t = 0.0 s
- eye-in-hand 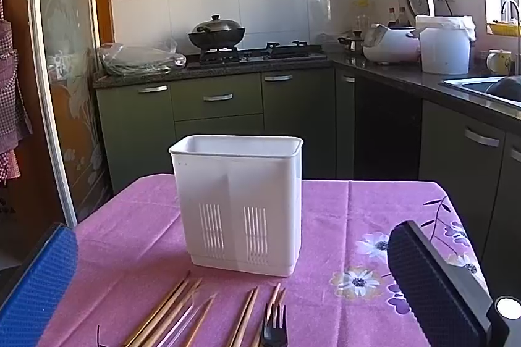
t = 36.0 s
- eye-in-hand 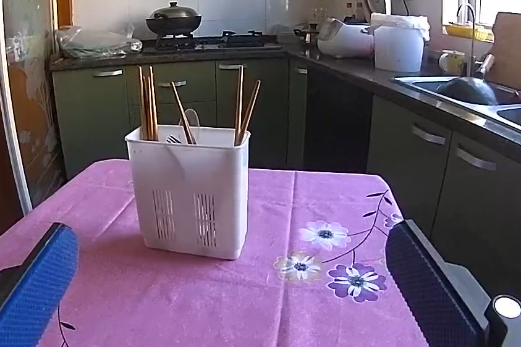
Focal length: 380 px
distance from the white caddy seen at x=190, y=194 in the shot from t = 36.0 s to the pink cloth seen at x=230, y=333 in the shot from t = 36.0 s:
170 millimetres
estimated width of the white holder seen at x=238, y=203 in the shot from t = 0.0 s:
142 millimetres
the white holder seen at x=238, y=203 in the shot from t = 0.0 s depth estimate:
413 millimetres
